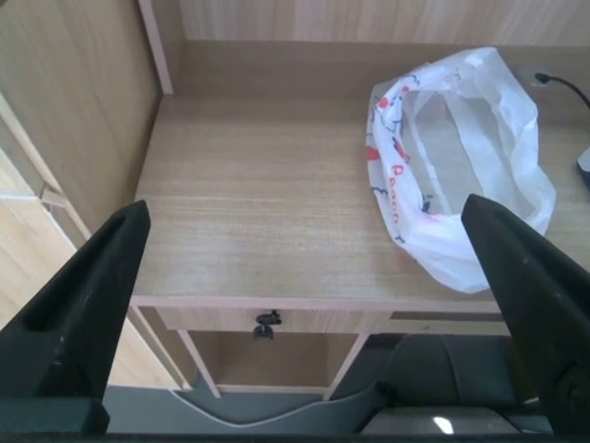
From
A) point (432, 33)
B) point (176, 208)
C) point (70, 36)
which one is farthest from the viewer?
point (432, 33)

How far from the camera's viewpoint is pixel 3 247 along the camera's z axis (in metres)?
0.424

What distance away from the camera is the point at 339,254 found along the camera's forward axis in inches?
18.28

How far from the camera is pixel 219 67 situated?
0.650m

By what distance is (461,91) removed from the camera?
60.1 cm

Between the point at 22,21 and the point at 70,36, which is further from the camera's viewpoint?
the point at 70,36

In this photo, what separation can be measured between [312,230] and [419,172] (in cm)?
17.1

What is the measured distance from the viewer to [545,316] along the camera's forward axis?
95mm

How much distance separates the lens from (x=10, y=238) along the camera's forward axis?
406mm

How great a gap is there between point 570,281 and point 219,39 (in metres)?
0.698

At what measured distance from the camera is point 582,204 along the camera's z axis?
535 millimetres

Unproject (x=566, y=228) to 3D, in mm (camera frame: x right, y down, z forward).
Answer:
(322, 8, 512)

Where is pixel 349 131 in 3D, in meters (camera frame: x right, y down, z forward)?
(0.075, -0.125, 0.582)

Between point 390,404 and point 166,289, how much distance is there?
2.715ft

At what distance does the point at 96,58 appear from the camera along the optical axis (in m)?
0.418

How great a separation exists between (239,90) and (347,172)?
219mm

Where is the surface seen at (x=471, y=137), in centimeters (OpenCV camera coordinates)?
(24.0, -11.5, 58.2)

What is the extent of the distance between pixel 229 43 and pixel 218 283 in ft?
1.462

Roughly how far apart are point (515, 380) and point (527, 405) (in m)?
0.061

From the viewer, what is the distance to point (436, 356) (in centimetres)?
112.9

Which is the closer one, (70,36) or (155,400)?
(70,36)

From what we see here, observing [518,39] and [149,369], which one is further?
[149,369]

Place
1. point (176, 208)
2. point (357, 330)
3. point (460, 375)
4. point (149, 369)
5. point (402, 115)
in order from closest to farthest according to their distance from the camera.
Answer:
1. point (176, 208)
2. point (357, 330)
3. point (402, 115)
4. point (149, 369)
5. point (460, 375)
